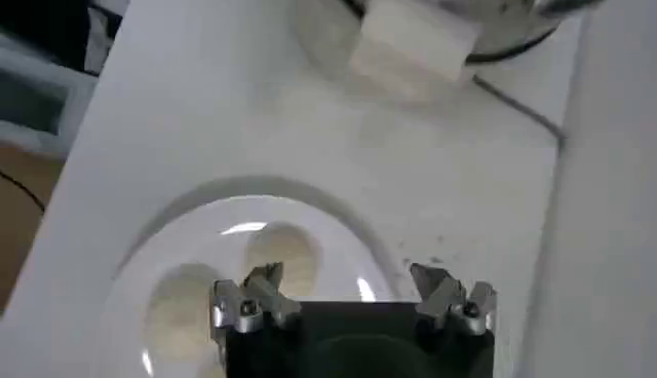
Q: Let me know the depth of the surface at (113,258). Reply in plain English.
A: I'd estimate 14.1 inches.
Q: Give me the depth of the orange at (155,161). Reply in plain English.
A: There isn't an orange in this view.
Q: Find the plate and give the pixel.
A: (339,231)
